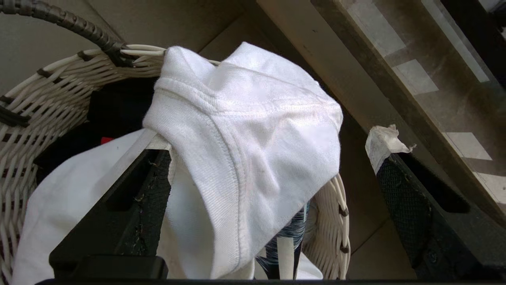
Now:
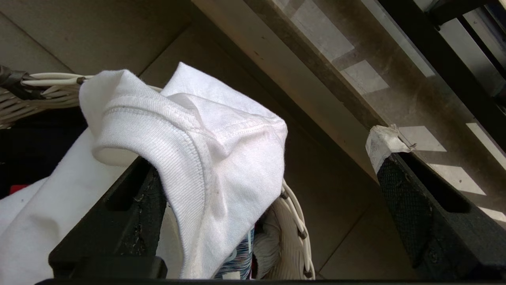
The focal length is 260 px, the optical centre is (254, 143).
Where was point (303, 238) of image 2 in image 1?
[343, 216]
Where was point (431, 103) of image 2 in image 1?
[482, 106]
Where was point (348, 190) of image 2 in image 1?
[378, 190]
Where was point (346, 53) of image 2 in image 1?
[400, 49]
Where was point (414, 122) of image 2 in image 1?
[461, 123]
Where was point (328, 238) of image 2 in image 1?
[352, 235]
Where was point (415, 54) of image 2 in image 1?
[471, 56]
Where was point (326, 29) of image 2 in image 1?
[382, 25]
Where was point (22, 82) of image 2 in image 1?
[121, 50]
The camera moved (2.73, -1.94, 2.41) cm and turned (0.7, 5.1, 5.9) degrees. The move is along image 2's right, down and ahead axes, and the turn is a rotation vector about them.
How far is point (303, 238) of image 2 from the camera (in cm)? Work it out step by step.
Same point in image 1: (343, 216)
Lens distortion: small
Without the rotation = (343, 216) rotated by (-0.7, -5.1, -5.9) degrees = (325, 209)
Parallax in y = 209 - 238 = -29 px
Pixels from centre = 209 - 143 = 66 px
Depth = (focal length · move down - pixels from centre · move ahead) / parallax = (260 · (-1.94) - 66 · 2.41) / (-29) = (-504.4 - 159.06) / (-29) = -663.46 / (-29) = 22.9 cm
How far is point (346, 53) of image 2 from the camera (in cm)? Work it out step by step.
Same point in image 1: (400, 49)
Lens distortion: small
Without the rotation = (400, 49) rotated by (-0.7, -5.1, -5.9) degrees = (361, 44)
Parallax in x = 361 - 346 = 15 px
Pixels from centre = 361 - 254 = 107 px
Depth = (focal length · move right - pixels from centre · move ahead) / parallax = (260 · 2.73 - 107 · 2.41) / 15 = (709.8 - 257.87) / 15 = 451.93 / 15 = 30.1 cm
